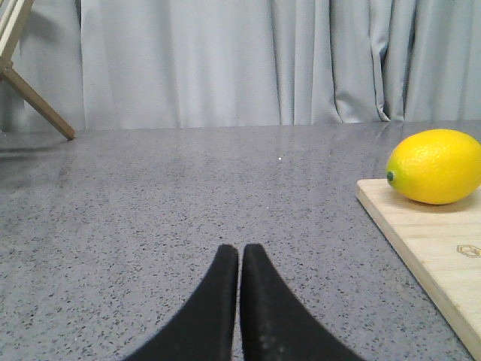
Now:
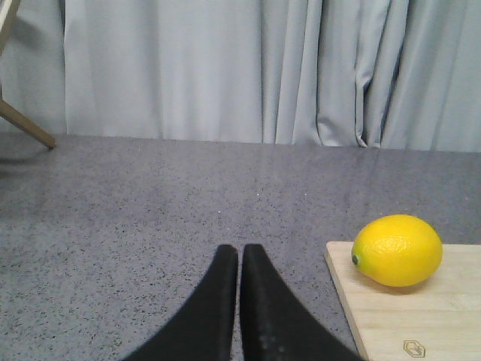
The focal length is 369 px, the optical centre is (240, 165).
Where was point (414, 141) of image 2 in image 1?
[439, 112]
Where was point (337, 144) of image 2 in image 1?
[358, 120]
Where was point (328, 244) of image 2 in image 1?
[358, 181]
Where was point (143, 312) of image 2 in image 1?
[165, 245]
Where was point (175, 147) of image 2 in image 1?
[192, 132]
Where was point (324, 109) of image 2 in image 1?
[341, 84]
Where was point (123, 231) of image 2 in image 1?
[142, 190]
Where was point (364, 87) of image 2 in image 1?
[381, 54]
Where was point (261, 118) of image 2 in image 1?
[277, 99]
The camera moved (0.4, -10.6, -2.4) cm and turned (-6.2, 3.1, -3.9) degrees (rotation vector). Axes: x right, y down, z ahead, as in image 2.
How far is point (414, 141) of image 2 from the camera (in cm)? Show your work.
In image 1: (439, 112)
Lens distortion: small
Corrected for the turn = (439, 112) rotated by (6.2, -3.1, 3.9) degrees = (422, 86)
Shift in y = 86 − 141 = -55 px
Pixels from centre = 86 − 165 = -79 px
Depth = (focal length × move down − pixels from centre × move ahead) / shift = (369 × (-10.6) − (-79) × (-2.4)) / (-55) = (-3911.4 − 189.6) / (-55) = -4101 / (-55) = 74.6 cm
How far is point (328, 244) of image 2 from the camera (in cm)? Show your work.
In image 1: (358, 181)
Lens distortion: small
Corrected for the turn = (358, 181) rotated by (6.2, -3.1, 3.9) degrees = (336, 148)
Shift in y = 148 − 244 = -96 px
Pixels from centre = 148 − 165 = -17 px
Depth = (focal length × move down − pixels from centre × move ahead) / shift = (369 × (-10.6) − (-17) × (-2.4)) / (-96) = (-3911.4 − 40.8) / (-96) = -3952.2 / (-96) = 41.2 cm
